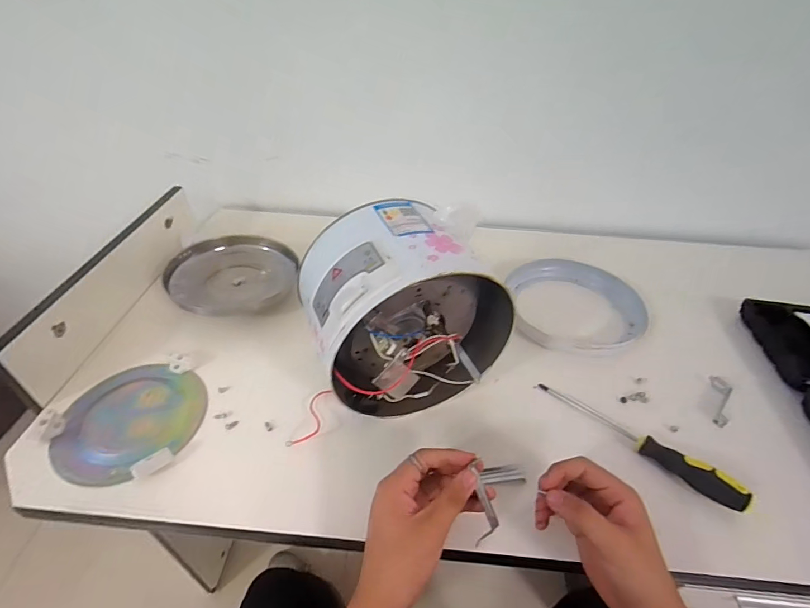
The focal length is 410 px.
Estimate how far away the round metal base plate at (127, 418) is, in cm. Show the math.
Edge pixels: (51, 465), (206, 387)
True span ≈ 20.2 cm
Span in the image = √((206 − 51)² + (465 − 387)²) = 174 px
Distance from the camera = focal length × true span ÷ span in the image = 410 × 20.2 ÷ 174 = 47.6 cm
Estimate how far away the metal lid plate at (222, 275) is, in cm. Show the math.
Edge pixels: (162, 275), (297, 275)
True span ≈ 21.0 cm
Span in the image = 297 − 162 = 135 px
Distance from the camera = focal length × true span ÷ span in the image = 410 × 21.0 ÷ 135 = 63.8 cm
